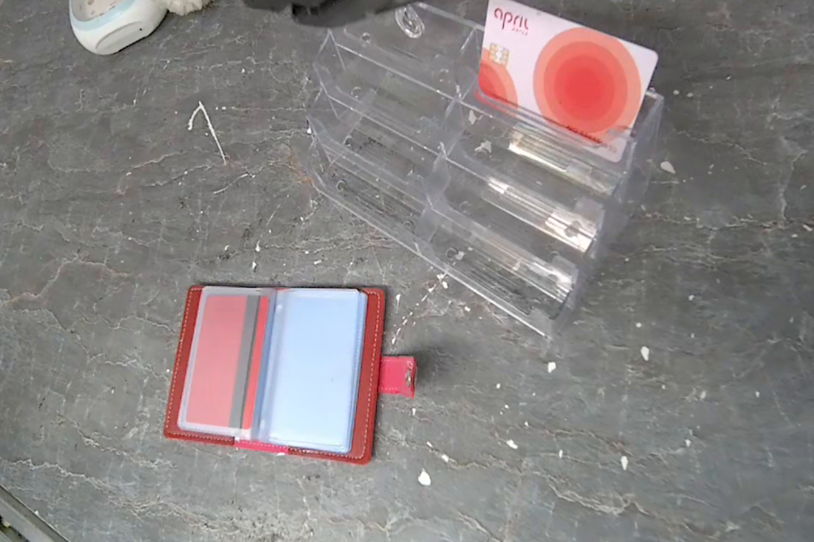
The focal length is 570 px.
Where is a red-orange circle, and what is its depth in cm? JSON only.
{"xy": [589, 96], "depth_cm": 27.4}
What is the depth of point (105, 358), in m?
0.457
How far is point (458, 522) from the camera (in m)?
0.329
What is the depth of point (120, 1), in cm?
51.7
